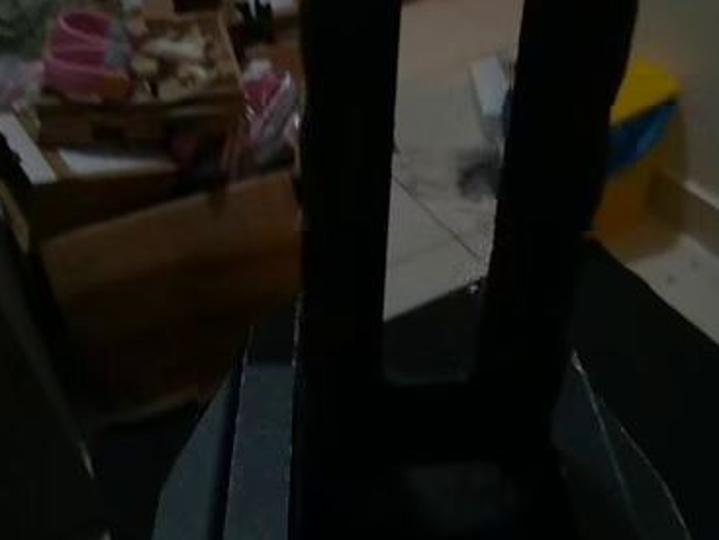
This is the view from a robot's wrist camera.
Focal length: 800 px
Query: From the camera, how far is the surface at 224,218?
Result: 104.1 cm
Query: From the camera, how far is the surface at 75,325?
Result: 103.8 cm
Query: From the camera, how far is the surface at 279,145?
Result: 112.2 cm
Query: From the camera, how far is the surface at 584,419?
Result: 8.3 cm
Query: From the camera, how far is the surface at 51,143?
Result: 102.6 cm
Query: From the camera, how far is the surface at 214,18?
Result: 125.3 cm
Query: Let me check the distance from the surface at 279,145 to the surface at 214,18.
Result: 28.9 cm
